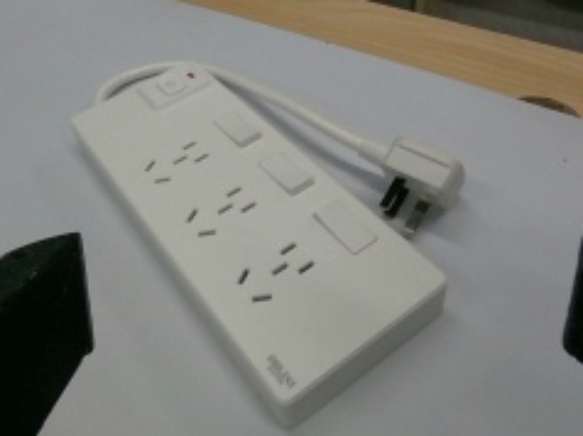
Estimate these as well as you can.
If a zoomed-in crop is centered on the plug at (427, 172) and I want it on the power strip instead, which way do I slide the crop, left or right?
Answer: left
Turned upside down by a half turn, would the image show the plug in its left half?
Answer: yes
If the items were numbered upward starting from the bottom of the picture, which of the power strip or the plug gets the larger number?
Answer: the plug
